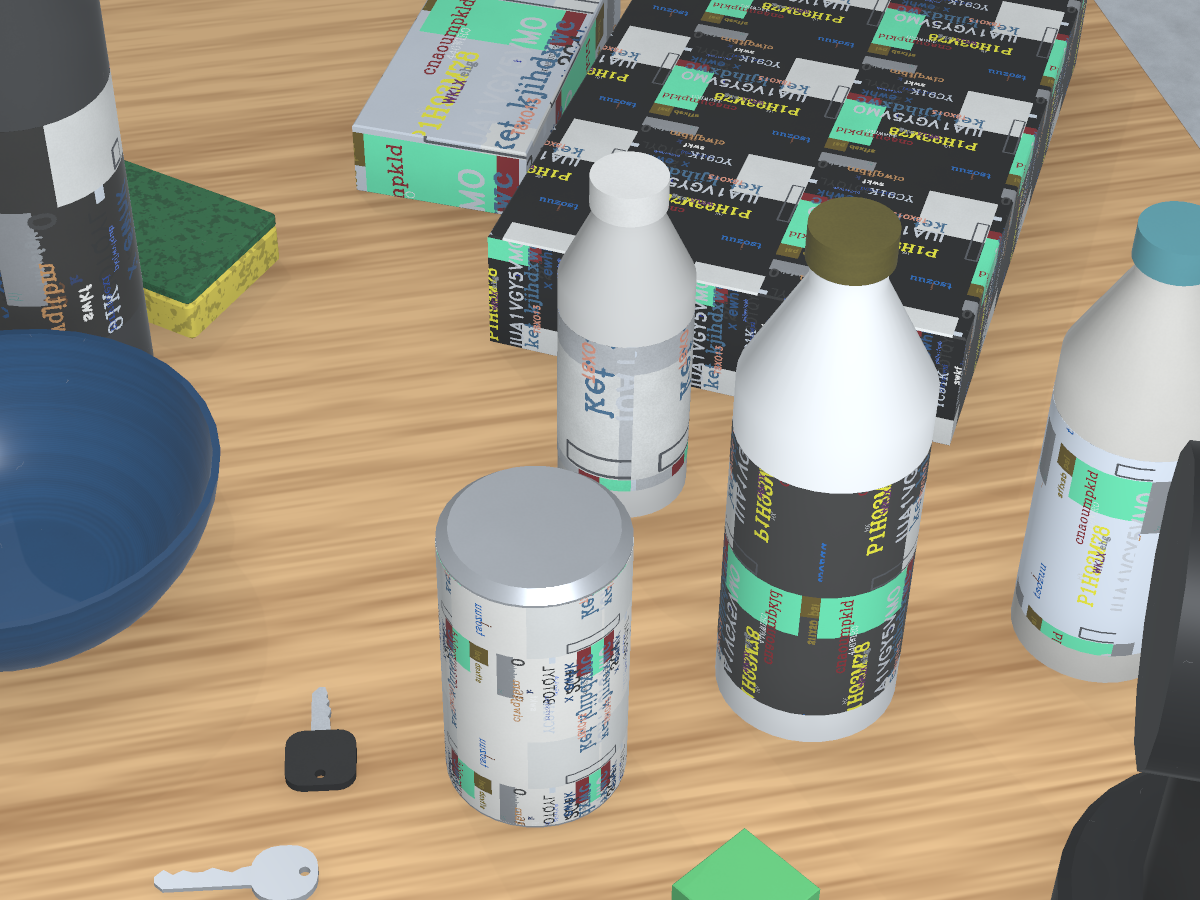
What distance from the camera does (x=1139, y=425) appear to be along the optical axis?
79.8cm

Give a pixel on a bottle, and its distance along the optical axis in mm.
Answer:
(626, 338), 884 mm

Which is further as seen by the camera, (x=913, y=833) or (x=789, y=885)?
(x=913, y=833)

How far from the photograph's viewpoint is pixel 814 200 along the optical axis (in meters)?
1.010

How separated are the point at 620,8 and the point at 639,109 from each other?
0.623 feet

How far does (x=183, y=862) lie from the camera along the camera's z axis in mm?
818

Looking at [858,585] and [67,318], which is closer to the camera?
[858,585]

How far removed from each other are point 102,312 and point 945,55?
413 millimetres

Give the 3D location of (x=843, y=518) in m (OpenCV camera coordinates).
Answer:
(0.082, 0.023, 0.784)

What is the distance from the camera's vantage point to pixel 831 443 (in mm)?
761

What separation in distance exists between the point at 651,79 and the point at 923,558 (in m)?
0.280

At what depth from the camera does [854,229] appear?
741 millimetres

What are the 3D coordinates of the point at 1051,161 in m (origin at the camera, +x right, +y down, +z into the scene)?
(0.220, -0.141, 1.135)

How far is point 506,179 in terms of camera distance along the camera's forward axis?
3.549 ft

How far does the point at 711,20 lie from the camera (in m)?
1.115

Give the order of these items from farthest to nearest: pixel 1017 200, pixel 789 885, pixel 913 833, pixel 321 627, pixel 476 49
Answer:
1. pixel 476 49
2. pixel 1017 200
3. pixel 321 627
4. pixel 913 833
5. pixel 789 885

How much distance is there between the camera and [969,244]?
3.243 feet

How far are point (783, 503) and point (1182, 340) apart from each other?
14.6 centimetres
